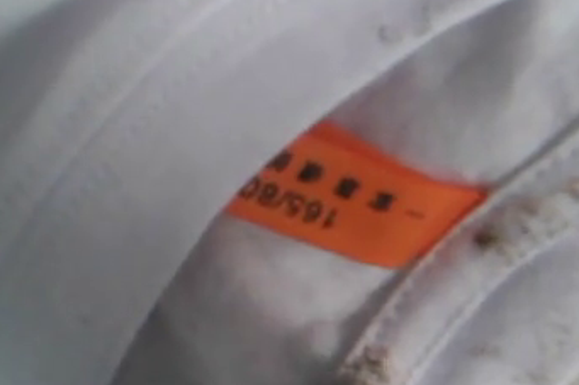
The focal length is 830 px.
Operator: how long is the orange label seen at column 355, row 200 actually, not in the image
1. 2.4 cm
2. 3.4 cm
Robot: 1
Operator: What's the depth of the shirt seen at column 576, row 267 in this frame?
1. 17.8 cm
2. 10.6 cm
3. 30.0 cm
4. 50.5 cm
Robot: 2
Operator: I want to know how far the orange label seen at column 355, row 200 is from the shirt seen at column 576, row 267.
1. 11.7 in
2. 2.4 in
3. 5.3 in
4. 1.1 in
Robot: 4
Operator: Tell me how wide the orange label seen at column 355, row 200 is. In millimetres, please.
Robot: 15 mm
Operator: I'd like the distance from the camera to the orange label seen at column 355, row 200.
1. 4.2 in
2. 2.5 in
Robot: 1
